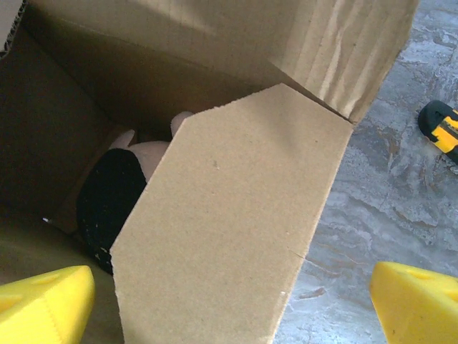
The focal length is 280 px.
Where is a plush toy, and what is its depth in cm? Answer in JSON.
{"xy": [113, 186], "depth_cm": 20.5}
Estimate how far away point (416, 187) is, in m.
0.273
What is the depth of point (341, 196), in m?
0.277
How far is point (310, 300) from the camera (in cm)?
25.1
